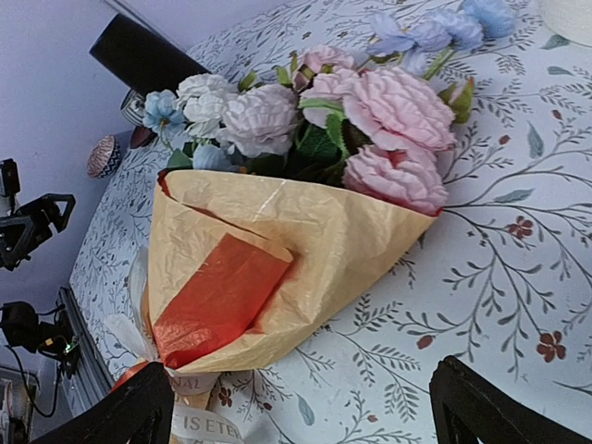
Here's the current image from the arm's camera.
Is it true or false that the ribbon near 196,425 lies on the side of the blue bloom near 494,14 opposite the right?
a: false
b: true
b

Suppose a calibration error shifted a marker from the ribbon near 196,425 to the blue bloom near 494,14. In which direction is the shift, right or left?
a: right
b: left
a

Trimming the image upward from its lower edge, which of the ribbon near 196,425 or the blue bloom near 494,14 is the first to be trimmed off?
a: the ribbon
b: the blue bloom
a

